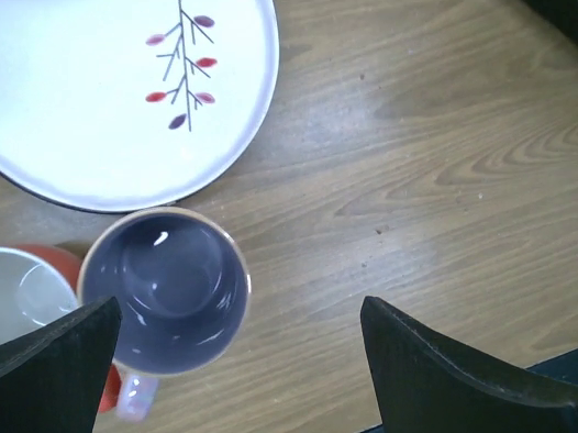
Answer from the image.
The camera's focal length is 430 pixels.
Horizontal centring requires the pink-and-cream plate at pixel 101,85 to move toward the right.
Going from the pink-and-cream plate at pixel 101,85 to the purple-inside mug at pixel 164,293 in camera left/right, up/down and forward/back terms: 2.8 cm to the right, 13.6 cm down and 5.3 cm forward.
